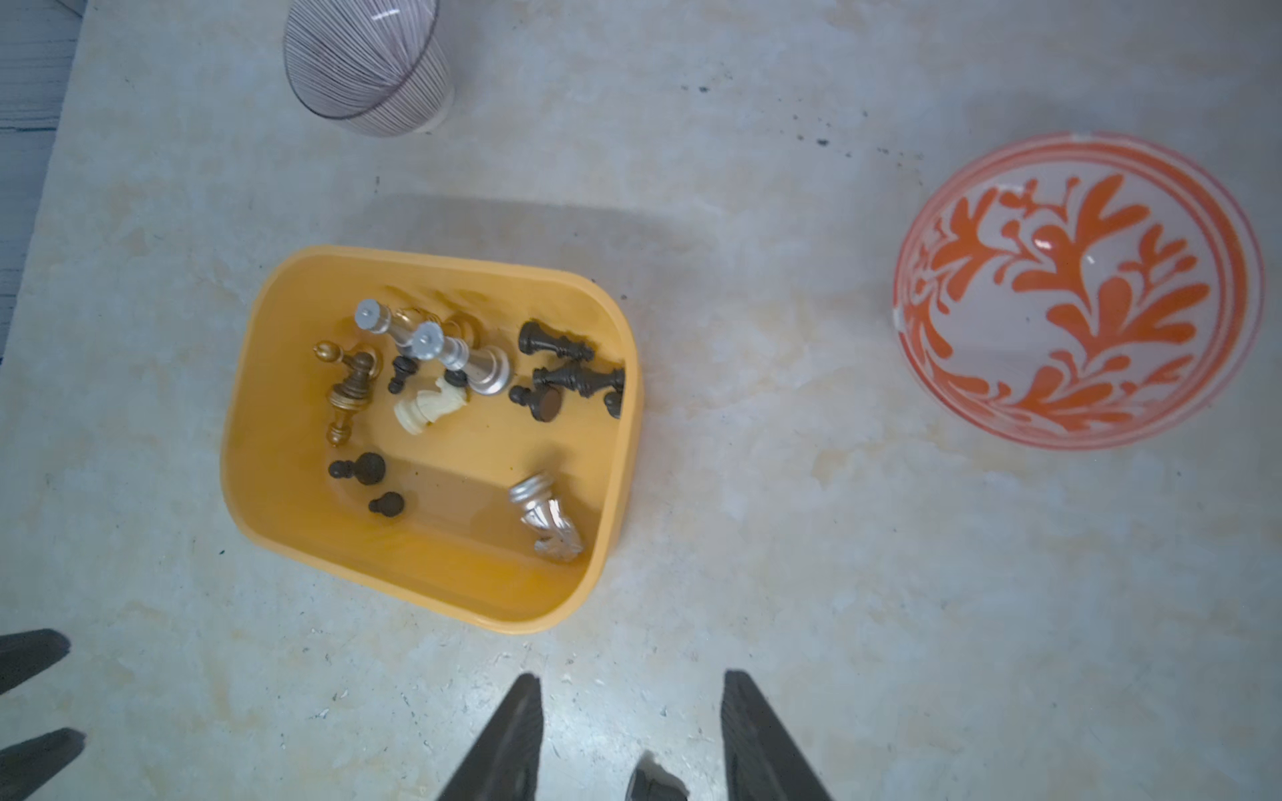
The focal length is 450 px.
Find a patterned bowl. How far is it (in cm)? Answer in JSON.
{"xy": [1076, 291], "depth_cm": 20.3}
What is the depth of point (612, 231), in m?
0.283
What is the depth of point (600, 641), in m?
0.265
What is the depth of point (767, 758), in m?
0.068
